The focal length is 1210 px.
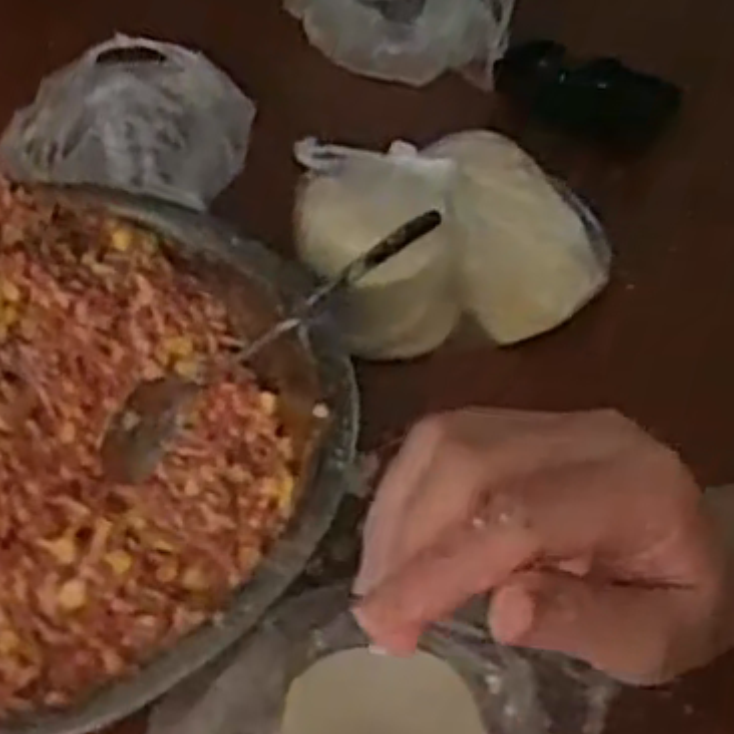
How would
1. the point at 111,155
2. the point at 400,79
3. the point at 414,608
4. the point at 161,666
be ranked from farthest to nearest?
the point at 400,79 → the point at 111,155 → the point at 161,666 → the point at 414,608

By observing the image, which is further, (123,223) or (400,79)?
(400,79)

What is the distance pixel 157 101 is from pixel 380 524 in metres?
0.46

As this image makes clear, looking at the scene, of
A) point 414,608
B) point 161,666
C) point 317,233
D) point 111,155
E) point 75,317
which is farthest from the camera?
point 111,155

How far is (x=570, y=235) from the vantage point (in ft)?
2.04

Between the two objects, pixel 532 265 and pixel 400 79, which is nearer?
pixel 532 265

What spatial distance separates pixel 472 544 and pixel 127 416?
214 millimetres

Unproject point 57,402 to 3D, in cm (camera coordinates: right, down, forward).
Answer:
(-12.3, 1.4, 47.7)

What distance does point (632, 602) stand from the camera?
32.7 centimetres

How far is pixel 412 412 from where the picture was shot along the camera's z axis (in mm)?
605

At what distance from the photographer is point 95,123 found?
2.246ft

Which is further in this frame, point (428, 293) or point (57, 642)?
point (428, 293)

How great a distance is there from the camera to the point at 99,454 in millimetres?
469

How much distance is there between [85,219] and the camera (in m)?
0.51

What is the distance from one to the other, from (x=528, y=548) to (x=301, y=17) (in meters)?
0.57

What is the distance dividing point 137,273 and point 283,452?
0.331 feet

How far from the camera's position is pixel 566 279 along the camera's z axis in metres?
0.61

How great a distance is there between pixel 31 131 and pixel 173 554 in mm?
327

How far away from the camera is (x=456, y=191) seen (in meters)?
0.60

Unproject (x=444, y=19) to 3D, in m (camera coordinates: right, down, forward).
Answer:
(0.048, -0.216, 0.750)

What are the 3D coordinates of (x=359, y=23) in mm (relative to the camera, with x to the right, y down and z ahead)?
(-5, -229, 801)

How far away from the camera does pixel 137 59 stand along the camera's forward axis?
2.441 feet

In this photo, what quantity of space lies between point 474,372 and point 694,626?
0.950ft
